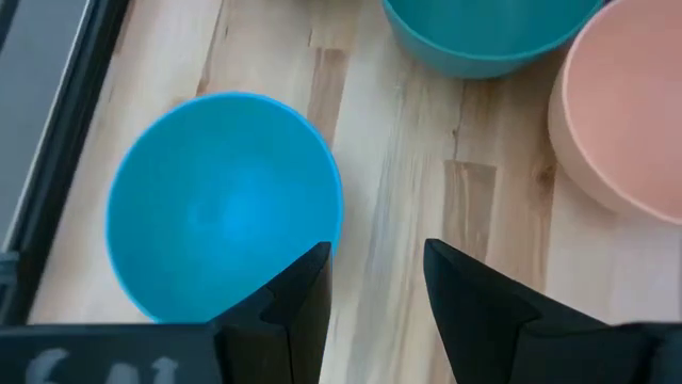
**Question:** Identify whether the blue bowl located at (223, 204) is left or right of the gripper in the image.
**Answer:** Left

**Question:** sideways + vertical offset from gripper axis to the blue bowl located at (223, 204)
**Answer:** Left: 107 millimetres, then down: 45 millimetres

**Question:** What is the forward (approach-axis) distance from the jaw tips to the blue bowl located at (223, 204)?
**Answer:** 158 millimetres

